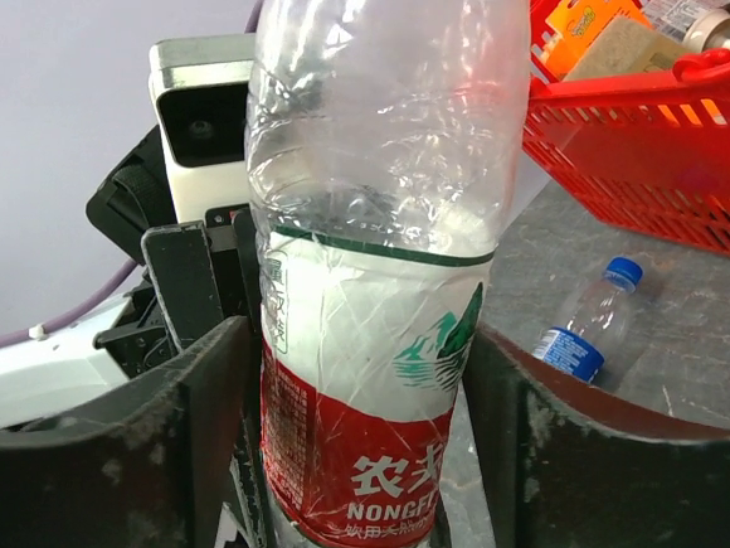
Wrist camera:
**From which side should air be blown at the blue cap at (621,266) to move it away from the photo's middle, left or right?**
left

**If the blue cap at (621,266) must end up exactly halfway across the photo, which way does it travel, right or left?**
left

